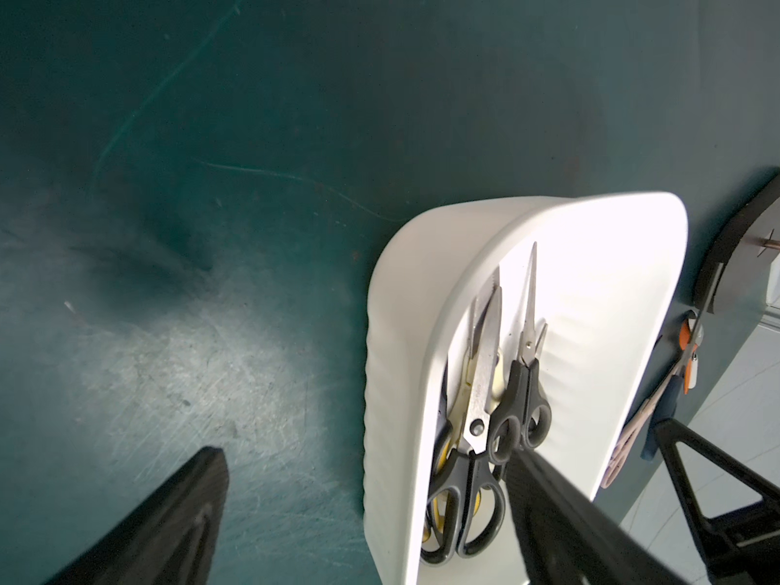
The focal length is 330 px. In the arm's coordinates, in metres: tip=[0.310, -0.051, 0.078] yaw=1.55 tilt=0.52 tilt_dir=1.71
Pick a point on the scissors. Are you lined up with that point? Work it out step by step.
Scissors: pixel (465, 476)
Going straight down, the gripper lands at: (297, 351)
Offset right in the image ~ 0.086 m
Offset up in the image ~ -0.093 m
Image right, in the arm's axes = (cos(yaw), sin(yaw)) = (cos(1.55), sin(1.55)) = (0.021, 1.000)
Image up, in the arm's axes = (-sin(yaw), cos(yaw)) = (-1.000, 0.021)
Move = offset right * image right + offset up * image up = 0.086 * (0.021, 1.000) + (-0.093) * (-1.000, 0.021) = (0.095, 0.084) m
New position = tip + move = (0.310, -0.051) + (0.095, 0.084) = (0.405, 0.033) m
Length of the move = sqrt(0.095**2 + 0.084**2) = 0.127 m
Lined up (within 0.02 m)? 0.127 >= 0.02, so no
